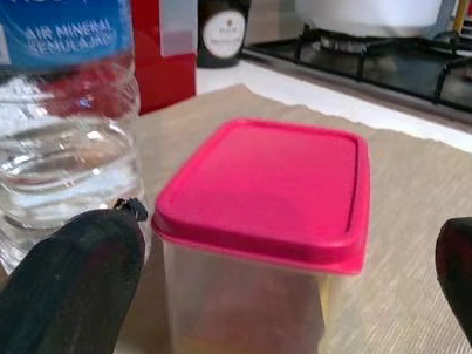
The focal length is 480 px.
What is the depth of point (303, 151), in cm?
17.9
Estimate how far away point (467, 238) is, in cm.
8.8
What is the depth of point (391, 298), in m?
0.20
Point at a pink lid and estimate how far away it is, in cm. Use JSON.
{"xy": [275, 192], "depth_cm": 14.7}
